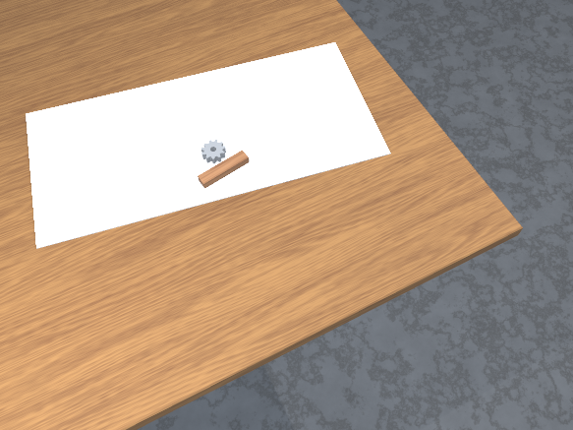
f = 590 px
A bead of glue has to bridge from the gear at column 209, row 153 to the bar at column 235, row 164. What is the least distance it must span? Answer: 0.4 inches
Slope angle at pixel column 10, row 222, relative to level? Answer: 0 degrees
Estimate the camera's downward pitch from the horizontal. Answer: 61 degrees
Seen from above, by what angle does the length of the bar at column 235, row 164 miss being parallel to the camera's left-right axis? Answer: 36 degrees
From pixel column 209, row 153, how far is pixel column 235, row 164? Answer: 1.9 inches
